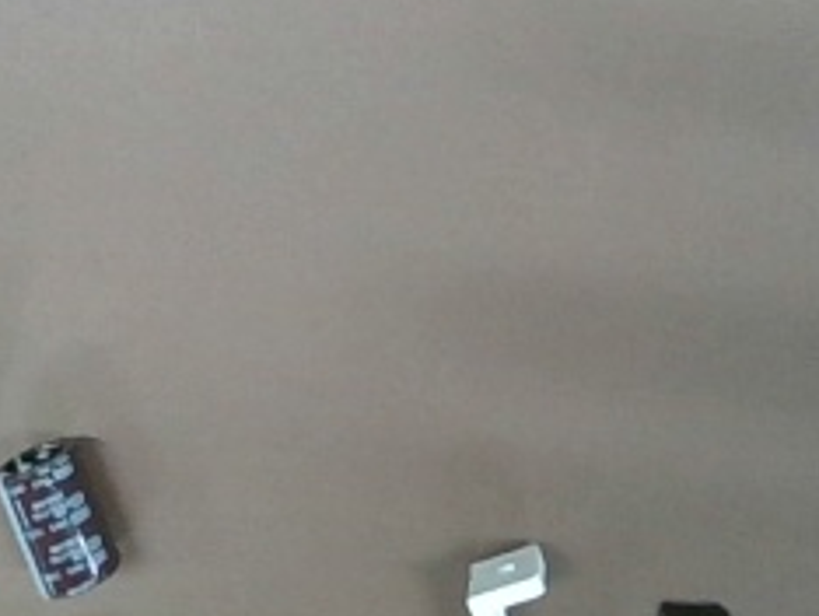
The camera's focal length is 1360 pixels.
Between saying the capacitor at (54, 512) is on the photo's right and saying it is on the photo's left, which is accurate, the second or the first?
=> the second
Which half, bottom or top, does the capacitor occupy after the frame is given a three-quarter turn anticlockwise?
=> top
